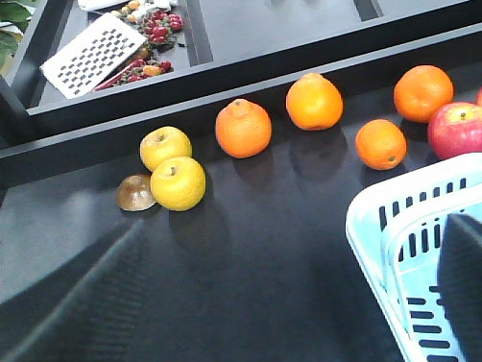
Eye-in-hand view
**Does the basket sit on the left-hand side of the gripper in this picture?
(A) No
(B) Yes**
(A)

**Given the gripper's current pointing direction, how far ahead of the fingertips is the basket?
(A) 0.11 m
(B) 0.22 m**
(B)

